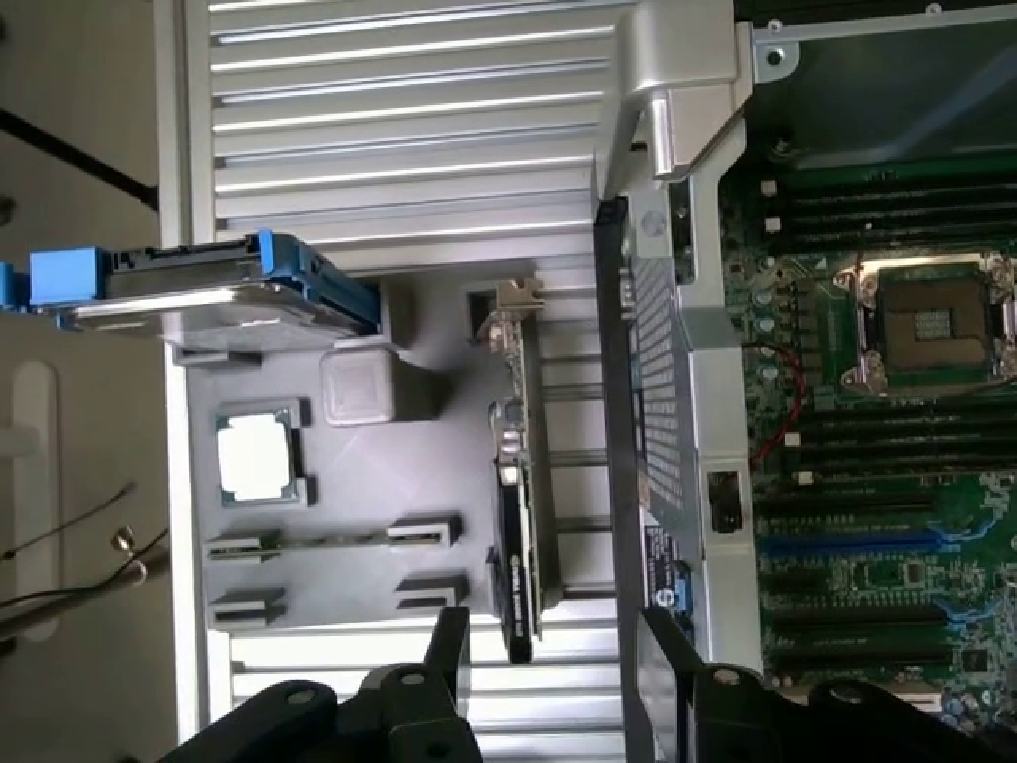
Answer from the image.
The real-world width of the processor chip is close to 57 millimeters.
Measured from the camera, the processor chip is 338 millimeters away.
